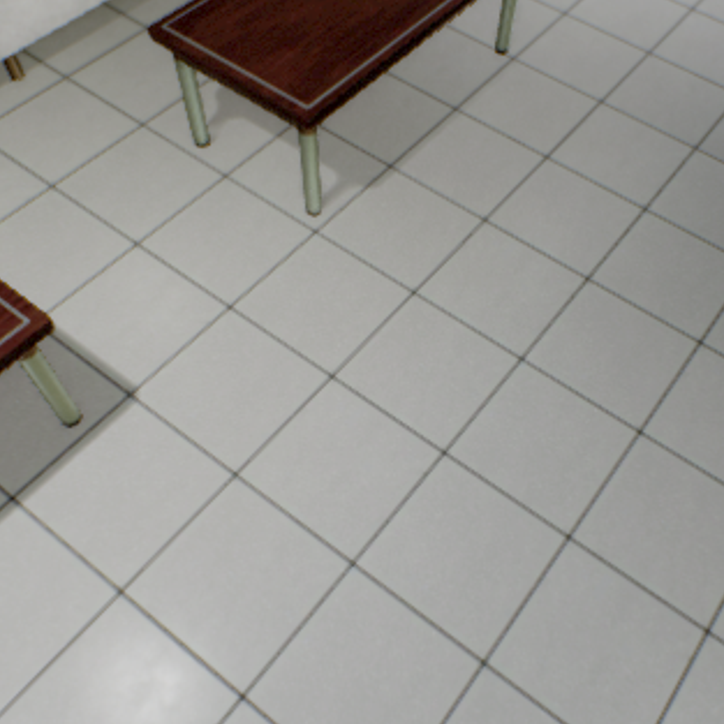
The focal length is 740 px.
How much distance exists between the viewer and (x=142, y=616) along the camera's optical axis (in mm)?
2219

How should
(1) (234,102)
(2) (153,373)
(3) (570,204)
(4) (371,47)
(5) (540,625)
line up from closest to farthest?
(5) (540,625) < (2) (153,373) < (4) (371,47) < (3) (570,204) < (1) (234,102)

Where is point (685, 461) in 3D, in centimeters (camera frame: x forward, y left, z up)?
(250, -114, -35)

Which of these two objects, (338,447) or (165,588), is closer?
(165,588)

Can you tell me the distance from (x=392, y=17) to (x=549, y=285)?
122cm

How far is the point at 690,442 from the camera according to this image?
254cm

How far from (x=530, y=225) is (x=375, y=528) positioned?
4.92ft

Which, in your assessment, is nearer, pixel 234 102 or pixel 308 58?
pixel 308 58

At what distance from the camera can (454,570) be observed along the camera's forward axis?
7.51 feet

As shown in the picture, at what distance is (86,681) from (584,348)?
6.59 ft

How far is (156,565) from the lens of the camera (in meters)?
2.31

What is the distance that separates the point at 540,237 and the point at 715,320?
776 millimetres

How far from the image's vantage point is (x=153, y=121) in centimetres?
347

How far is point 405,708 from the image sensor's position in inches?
81.0

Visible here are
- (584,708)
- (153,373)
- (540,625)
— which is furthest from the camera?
(153,373)

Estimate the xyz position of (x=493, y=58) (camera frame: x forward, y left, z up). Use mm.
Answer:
(3753, -664, 1486)

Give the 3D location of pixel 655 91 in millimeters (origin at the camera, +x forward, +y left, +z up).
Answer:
(3628, -1440, 1306)

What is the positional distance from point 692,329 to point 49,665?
250 centimetres

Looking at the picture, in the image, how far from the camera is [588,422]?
8.49ft

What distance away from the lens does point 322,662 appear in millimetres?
2134

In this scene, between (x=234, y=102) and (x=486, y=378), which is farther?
(x=234, y=102)

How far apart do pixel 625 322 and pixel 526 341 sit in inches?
16.2

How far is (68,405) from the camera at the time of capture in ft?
8.19
